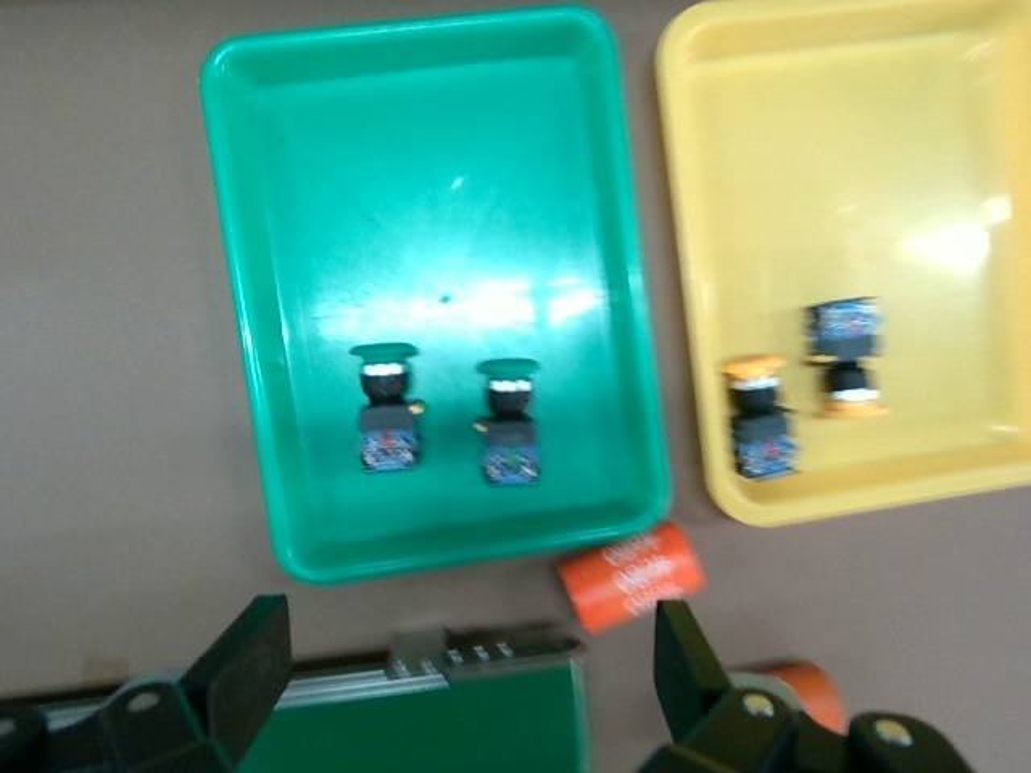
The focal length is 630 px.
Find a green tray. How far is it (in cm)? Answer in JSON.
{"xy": [260, 290], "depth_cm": 38.5}
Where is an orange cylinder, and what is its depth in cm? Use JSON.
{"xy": [632, 574], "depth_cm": 39.1}
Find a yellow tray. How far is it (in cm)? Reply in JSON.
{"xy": [709, 194], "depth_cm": 41.4}
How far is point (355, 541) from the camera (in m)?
0.41
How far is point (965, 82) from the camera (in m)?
0.42
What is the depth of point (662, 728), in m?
0.44
